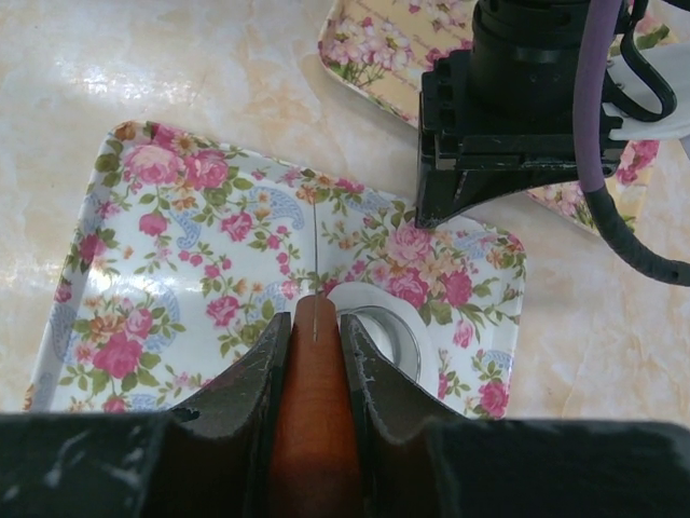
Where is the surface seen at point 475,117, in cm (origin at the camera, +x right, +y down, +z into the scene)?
(6.5, -7.0, 23.2)

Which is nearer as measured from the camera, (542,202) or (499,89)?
(499,89)

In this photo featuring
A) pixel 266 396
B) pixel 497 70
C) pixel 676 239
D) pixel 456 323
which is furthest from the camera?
pixel 676 239

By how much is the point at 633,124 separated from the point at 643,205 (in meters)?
0.24

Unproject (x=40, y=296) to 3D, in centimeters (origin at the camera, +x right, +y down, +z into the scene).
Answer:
(-17.2, 2.1, 25.7)

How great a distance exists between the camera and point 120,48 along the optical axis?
283 mm

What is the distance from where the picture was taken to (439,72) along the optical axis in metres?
0.26

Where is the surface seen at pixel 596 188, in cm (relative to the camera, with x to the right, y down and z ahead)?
(8.3, -2.3, 15.6)

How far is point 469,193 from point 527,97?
0.08m

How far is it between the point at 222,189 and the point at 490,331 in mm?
217

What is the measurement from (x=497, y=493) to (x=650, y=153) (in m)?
0.47

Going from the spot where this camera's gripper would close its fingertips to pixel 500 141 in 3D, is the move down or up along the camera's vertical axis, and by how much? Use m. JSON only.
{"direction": "up", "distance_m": 0.078}

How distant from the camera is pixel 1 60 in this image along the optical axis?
261 millimetres

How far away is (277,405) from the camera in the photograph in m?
0.09

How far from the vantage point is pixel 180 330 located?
0.28 m

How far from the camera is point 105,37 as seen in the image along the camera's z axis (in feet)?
0.92

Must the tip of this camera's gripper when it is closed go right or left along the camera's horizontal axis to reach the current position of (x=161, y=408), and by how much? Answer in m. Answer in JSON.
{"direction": "left", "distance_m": 0.100}

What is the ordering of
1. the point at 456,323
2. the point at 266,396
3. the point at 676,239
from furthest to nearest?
the point at 676,239
the point at 456,323
the point at 266,396

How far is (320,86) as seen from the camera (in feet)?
1.07

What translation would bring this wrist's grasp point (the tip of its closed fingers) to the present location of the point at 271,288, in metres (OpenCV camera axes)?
(-0.039, -0.003, 0.148)

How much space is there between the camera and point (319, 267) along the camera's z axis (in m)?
0.31

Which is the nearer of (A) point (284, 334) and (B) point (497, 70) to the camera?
(A) point (284, 334)

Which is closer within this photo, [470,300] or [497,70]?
[497,70]

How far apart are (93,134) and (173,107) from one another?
0.164 ft

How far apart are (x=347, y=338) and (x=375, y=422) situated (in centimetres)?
5.1

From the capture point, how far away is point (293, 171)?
11.73 inches

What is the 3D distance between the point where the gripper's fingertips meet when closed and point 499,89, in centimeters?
14.7
